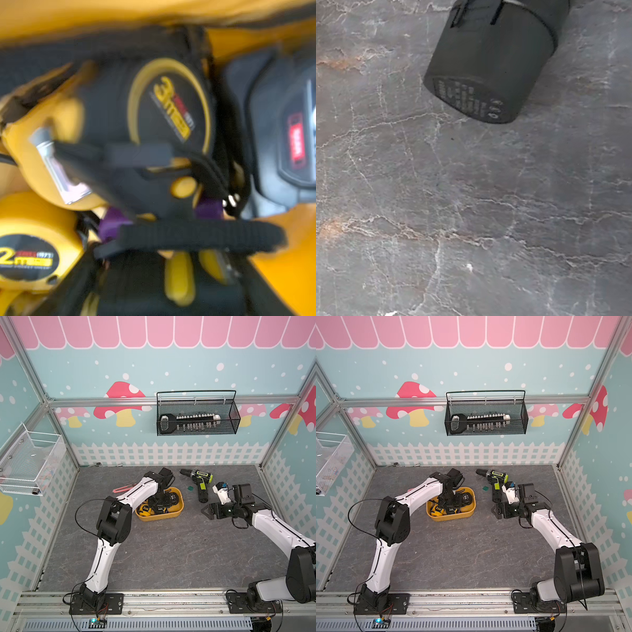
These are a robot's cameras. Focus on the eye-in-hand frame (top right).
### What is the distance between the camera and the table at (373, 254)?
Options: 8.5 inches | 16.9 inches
8.5 inches

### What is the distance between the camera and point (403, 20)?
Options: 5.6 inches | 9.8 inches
9.8 inches

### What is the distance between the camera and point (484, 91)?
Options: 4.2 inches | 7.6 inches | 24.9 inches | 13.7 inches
7.6 inches

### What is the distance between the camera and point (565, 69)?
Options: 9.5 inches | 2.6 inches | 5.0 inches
9.5 inches

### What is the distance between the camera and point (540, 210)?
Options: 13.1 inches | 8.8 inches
8.8 inches

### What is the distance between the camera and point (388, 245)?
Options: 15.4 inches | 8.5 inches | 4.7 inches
8.5 inches

